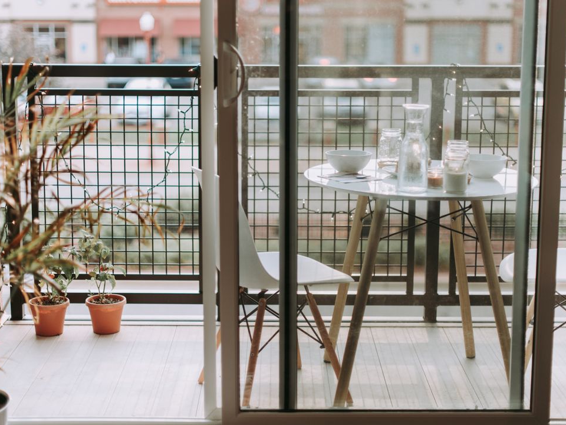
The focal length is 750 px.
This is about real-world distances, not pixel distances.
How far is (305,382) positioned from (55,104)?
2097mm

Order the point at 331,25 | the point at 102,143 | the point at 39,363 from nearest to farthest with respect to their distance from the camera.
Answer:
the point at 331,25, the point at 39,363, the point at 102,143

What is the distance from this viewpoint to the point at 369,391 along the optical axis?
2.42 m

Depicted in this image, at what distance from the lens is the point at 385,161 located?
2.31 m

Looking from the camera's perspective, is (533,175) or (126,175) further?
(126,175)

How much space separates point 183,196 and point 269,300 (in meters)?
1.64

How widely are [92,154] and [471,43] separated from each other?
96.1 inches

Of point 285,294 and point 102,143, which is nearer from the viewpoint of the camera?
point 285,294

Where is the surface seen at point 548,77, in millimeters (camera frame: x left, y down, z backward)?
(-795, -406, -2253)

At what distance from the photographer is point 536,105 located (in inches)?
90.6

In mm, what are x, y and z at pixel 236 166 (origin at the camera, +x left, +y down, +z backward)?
(144, -142, -2287)

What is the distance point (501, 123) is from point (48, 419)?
1.75 metres

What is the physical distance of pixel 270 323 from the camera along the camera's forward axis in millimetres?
2396

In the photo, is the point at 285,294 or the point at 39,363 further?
the point at 39,363

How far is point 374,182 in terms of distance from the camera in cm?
232

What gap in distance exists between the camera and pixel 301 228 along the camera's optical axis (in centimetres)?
235

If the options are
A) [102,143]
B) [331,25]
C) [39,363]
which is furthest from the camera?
[102,143]

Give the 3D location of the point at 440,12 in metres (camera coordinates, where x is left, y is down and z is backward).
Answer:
(-0.47, -0.60, -2.24)

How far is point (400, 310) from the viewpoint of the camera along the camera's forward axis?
2.39m

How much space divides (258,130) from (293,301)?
55 centimetres

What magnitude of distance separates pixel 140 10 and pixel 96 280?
24.8 feet

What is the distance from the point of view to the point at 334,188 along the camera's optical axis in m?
2.32

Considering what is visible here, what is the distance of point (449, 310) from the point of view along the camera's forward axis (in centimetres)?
240
